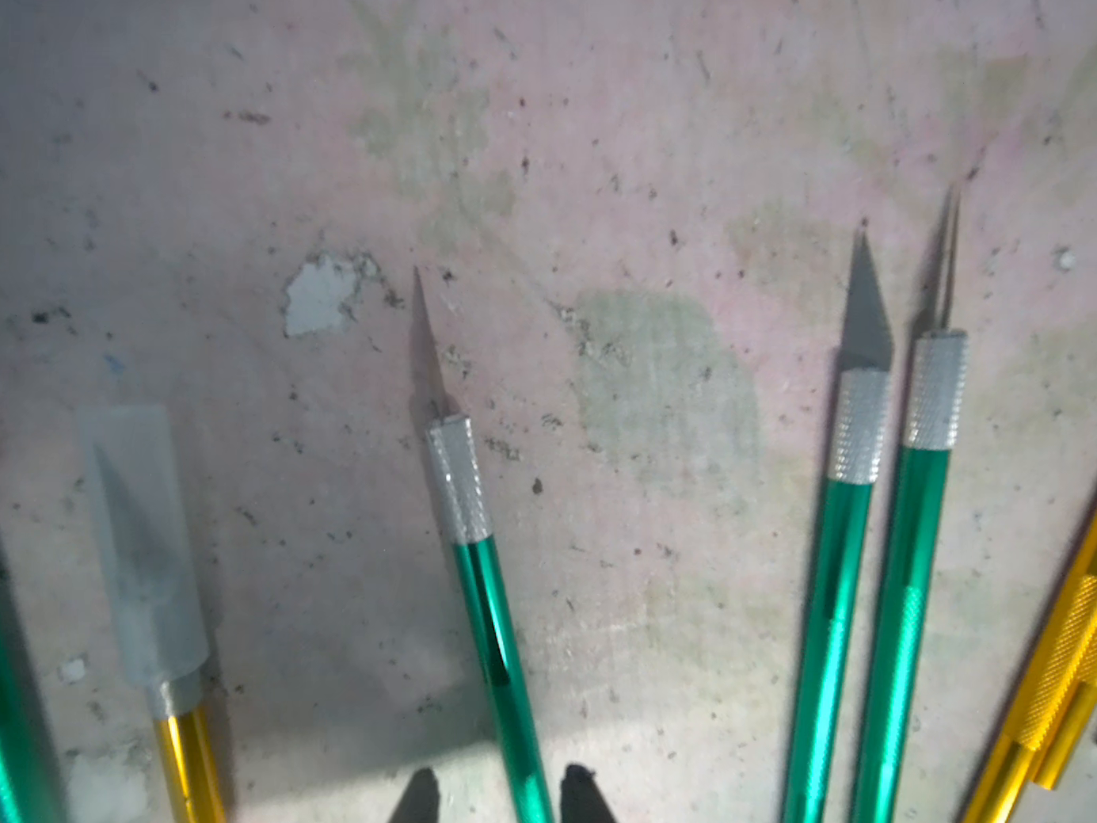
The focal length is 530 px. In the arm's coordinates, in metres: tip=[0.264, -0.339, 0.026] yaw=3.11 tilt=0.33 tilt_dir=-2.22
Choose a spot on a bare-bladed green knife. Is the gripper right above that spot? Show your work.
Bare-bladed green knife: pixel (478, 592)
Going straight down, the gripper lands at: (491, 738)
Offset right in the picture: about -0.002 m
Offset up in the picture: about 0.029 m
Picture right, in the arm's axes = (cos(yaw), sin(yaw)) = (cos(3.11), sin(3.11)) = (-1.000, 0.032)
Picture up, in the arm's axes = (-sin(yaw), cos(yaw)) = (-0.032, -1.000)
Move = offset right * picture right + offset up * picture up = -0.002 * (-1.000, 0.032) + 0.029 * (-0.032, -1.000) = (0.001, -0.029) m
New position = tip + move = (0.264, -0.339) + (0.001, -0.029) = (0.265, -0.368) m
Length of the move = sqrt(0.001^2 + (-0.029)^2) = 0.029 m
Lined up (within 0.02 m)? 0.029 >= 0.02, so no
